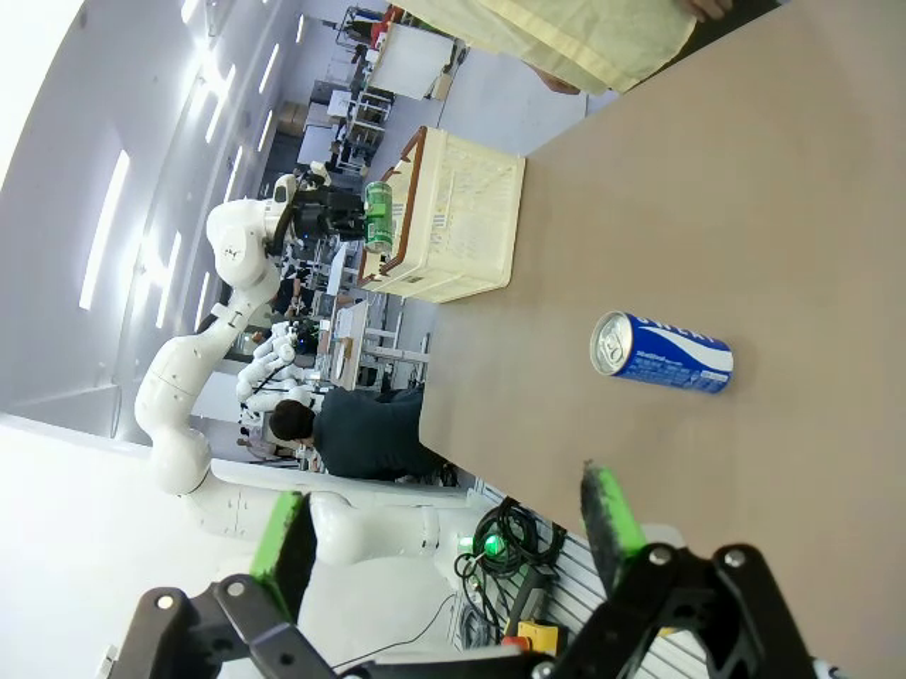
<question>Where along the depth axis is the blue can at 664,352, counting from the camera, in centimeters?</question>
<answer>38.8 cm</answer>
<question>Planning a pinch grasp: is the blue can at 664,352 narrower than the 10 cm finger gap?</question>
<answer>Yes</answer>
